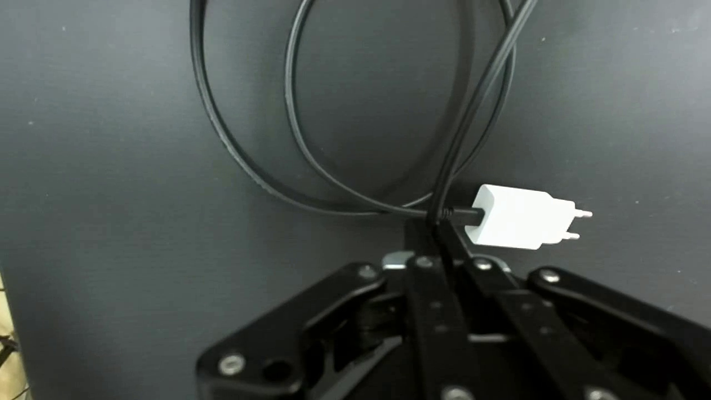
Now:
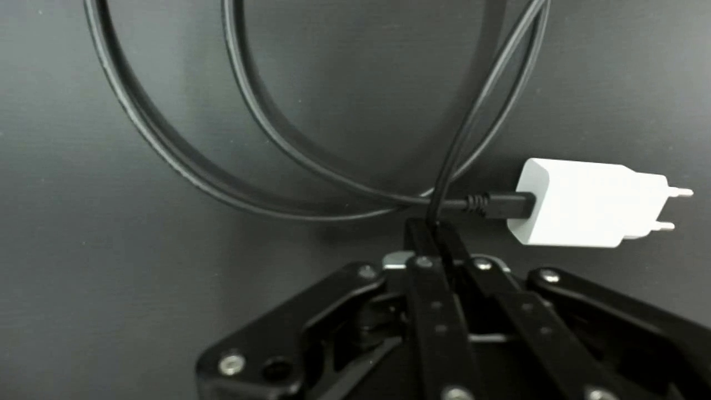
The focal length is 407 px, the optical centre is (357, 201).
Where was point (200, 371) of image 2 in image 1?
on the gripper
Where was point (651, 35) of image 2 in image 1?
[568, 104]
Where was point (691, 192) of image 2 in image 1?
[591, 214]
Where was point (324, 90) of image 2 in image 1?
[341, 134]
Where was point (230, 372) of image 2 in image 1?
on the gripper
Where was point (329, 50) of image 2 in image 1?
[346, 107]
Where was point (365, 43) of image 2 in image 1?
[371, 103]
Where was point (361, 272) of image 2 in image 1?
on the gripper
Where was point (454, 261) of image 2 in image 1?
on the gripper
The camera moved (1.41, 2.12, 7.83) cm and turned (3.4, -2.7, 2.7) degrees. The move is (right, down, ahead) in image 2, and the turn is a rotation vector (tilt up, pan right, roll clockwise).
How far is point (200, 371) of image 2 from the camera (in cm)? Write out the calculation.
Match in image 1: it moves with the camera, so can't triangulate
Estimated depth ≈ 8.1 cm
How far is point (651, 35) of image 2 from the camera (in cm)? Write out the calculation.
Match in image 1: (568, 104)
Lens distortion: small
Corrected for the turn = (568, 104) rotated by (-3.4, 2.7, -2.7) degrees = (586, 117)
Disparity in y = 117 − 35 = 82 px
Pixels from centre = 117 − 201 = -84 px
Depth = (focal length × move down − pixels from centre × move ahead) ÷ disparity = (407 × 2.12 − (-84) × 7.83) ÷ 82 = (862.84 − (-657.72)) ÷ 82 = 1520.56 ÷ 82 = 18.5 cm
